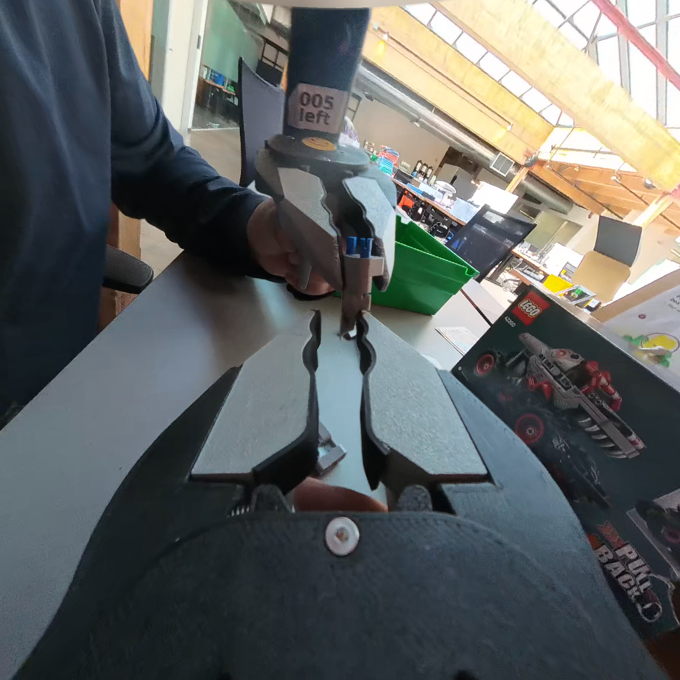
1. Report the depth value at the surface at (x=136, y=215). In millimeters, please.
The camera is 344 millimeters from the surface at (x=136, y=215).
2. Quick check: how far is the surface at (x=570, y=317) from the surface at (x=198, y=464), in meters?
Looks like 0.326 meters.
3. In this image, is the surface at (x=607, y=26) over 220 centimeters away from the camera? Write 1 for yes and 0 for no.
1
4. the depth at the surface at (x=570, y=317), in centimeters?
Maybe 26.9 centimeters.
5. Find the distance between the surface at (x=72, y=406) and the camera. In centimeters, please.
Roughly 15.7 centimeters.
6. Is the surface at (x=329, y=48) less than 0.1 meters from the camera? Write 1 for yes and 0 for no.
0
